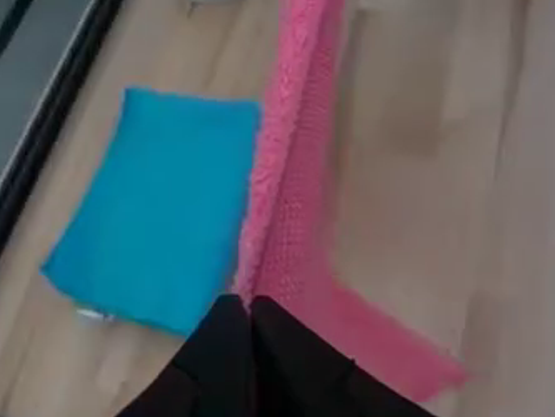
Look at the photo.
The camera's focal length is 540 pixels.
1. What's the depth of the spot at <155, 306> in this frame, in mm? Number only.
383
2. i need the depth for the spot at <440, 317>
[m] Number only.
0.368
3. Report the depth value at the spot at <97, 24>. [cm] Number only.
51.0
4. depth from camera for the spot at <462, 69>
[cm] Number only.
45.2
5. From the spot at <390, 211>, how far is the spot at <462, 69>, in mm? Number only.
136
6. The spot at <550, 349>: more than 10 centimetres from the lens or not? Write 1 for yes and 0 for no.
1
